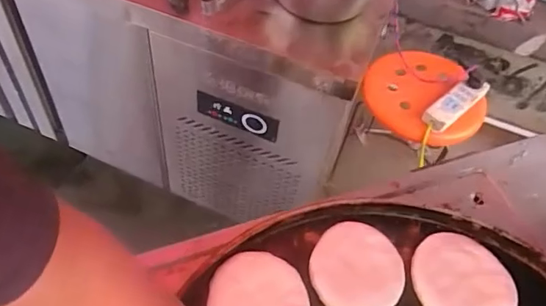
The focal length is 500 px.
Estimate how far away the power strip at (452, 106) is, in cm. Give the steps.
Endpoints: (430, 129), (487, 82)
Real size ≈ 16.7 cm
Size in pixels = √((487 - 430)² + (129 - 82)²) = 74 px
Depth = focal length × real size / size in pixels = 500 × 16.7 / 74 = 112.8 cm
